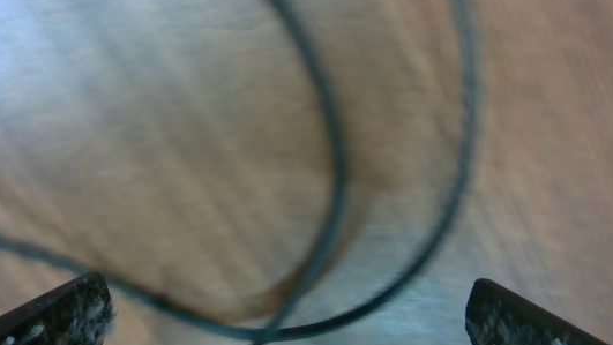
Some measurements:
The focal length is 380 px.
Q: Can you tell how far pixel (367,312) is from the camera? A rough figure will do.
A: 140 mm.
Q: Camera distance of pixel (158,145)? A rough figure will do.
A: 120 mm.
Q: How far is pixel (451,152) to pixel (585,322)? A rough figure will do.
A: 88 mm.
